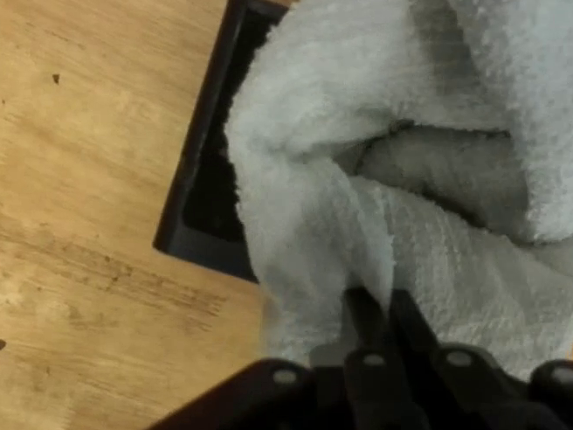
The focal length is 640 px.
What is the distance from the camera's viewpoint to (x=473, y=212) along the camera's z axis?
18.6cm

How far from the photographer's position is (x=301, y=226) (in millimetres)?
170

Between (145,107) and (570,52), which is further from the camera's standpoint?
(145,107)

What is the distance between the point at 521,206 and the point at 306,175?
0.201 feet

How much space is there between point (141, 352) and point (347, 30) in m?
0.238

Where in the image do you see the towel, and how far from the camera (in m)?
[304, 216], 0.170 m

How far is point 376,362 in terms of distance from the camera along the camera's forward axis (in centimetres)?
12.6

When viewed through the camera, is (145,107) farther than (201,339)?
No

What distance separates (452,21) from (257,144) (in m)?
0.056

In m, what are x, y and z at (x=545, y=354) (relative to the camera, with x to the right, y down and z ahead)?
(0.069, 0.038, 0.173)

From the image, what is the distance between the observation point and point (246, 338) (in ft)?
1.134

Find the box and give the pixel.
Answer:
(205, 249)

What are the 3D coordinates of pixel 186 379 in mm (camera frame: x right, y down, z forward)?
(-55, 91, 348)

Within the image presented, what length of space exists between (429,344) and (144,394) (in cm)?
24.8

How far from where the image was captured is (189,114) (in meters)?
0.315

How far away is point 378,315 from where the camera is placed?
0.151 metres

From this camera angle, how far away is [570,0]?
145 mm

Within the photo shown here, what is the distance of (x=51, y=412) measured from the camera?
0.346 m

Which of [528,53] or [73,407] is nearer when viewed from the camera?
[528,53]
